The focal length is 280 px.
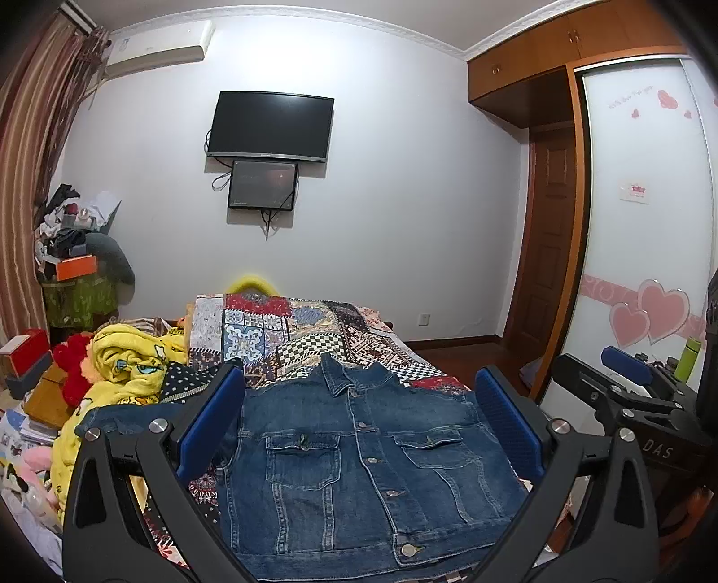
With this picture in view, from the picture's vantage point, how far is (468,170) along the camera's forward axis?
1.845m

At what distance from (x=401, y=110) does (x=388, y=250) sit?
99.7 cm

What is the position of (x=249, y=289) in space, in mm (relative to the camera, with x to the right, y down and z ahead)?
(-681, 2, 1601)

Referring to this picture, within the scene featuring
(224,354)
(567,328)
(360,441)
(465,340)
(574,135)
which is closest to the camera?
(360,441)

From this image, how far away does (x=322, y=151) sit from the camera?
4.816ft

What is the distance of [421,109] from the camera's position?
5.290 feet

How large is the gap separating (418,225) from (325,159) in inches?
30.58

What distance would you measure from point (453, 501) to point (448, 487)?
0.97 inches

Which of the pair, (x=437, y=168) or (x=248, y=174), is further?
(x=437, y=168)

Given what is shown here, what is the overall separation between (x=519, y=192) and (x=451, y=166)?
31.09 inches

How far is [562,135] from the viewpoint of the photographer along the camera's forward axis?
4.857 ft

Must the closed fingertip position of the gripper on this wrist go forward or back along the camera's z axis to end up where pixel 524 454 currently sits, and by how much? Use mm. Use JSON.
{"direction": "back", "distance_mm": 66}

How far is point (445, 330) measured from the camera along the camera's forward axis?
2.162 m

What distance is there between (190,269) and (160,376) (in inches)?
46.76

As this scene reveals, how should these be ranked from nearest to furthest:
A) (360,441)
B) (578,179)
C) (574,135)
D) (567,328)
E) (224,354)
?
(360,441) < (224,354) < (578,179) < (567,328) < (574,135)

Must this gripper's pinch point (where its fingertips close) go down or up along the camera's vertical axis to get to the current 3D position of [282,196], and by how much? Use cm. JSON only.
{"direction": "up", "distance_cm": 56.4}

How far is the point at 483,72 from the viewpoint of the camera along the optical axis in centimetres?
143.4

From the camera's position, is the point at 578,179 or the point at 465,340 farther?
the point at 465,340

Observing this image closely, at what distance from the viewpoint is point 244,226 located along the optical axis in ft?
4.950

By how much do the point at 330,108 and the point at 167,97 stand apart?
110.3 cm

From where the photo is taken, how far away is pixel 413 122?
5.339 ft

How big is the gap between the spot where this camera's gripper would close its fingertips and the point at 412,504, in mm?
253

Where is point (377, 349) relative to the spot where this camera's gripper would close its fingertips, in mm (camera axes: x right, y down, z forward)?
(56, 162, 754)

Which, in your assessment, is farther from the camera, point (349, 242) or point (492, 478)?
point (349, 242)

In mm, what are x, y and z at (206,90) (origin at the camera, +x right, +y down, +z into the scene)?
(-962, -1240, 1178)

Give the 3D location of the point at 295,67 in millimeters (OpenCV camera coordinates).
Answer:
(-418, -1420, 1301)

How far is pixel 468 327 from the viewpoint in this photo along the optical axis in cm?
223.3
